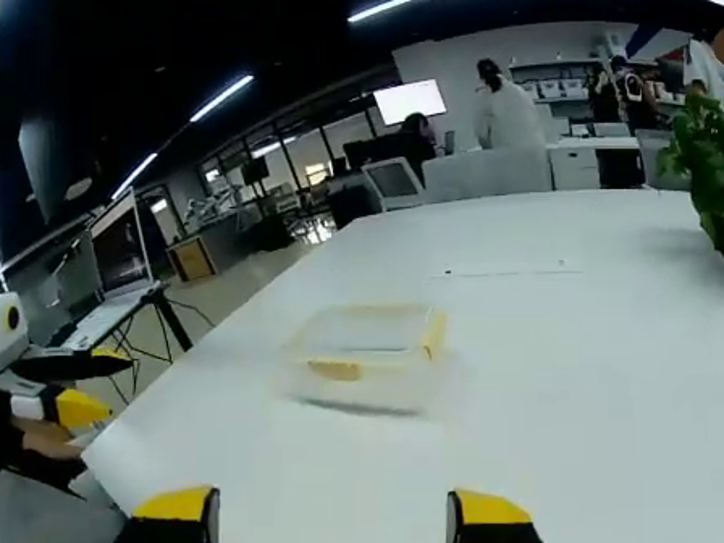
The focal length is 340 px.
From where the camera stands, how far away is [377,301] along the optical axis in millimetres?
581

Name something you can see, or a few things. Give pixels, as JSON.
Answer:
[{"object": "yellow latch", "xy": [433, 335]}]

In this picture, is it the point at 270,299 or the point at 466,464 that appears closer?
the point at 466,464

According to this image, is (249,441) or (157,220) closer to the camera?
(249,441)

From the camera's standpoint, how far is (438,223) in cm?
93.4

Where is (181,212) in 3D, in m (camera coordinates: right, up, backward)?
(-2.938, 1.078, -5.039)

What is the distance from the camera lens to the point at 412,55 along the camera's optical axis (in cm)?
379.6

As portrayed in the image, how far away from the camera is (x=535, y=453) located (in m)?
0.23

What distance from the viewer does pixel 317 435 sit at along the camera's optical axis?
0.33 m

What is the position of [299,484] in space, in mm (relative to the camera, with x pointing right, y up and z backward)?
(-55, -196, -268)

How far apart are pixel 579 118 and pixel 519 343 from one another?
4277mm

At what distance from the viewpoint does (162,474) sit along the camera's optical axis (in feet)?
1.01

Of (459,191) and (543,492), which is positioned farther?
(459,191)

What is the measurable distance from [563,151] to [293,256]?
2.96 meters

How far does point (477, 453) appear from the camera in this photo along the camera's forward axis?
0.25 m

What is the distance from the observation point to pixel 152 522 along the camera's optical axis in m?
0.06

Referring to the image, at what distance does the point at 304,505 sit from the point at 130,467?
288 mm

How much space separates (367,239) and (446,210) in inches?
11.12
